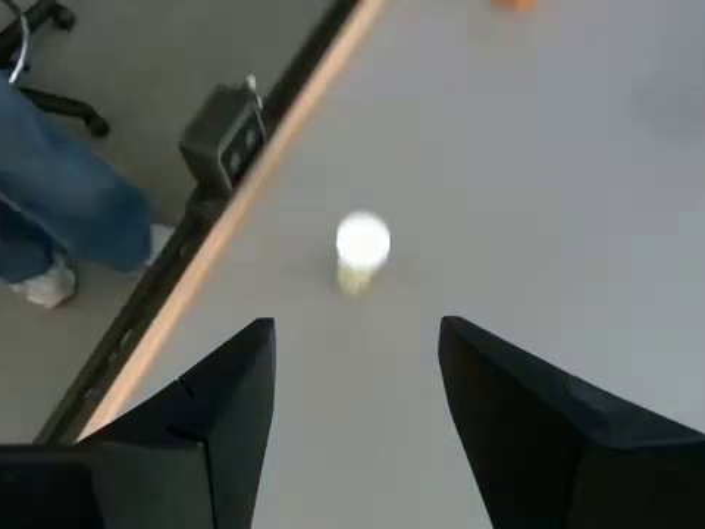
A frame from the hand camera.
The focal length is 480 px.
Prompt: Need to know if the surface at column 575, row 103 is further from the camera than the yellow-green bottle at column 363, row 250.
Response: Yes

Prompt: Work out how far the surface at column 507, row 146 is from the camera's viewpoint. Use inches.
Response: Maybe 13.0 in.

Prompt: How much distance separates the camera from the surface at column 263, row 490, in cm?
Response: About 24.9 cm from the camera.

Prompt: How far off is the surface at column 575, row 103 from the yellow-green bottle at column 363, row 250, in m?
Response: Approximately 0.217 m.

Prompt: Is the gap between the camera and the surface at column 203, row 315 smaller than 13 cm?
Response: No

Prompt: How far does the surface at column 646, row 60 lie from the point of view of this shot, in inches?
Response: That's 14.3 in.

